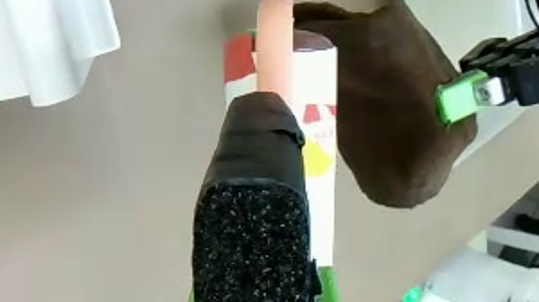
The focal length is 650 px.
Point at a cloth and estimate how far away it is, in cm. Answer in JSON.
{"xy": [399, 151], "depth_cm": 38.8}
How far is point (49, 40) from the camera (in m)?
0.303
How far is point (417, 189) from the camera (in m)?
0.391
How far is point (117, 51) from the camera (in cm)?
43.2
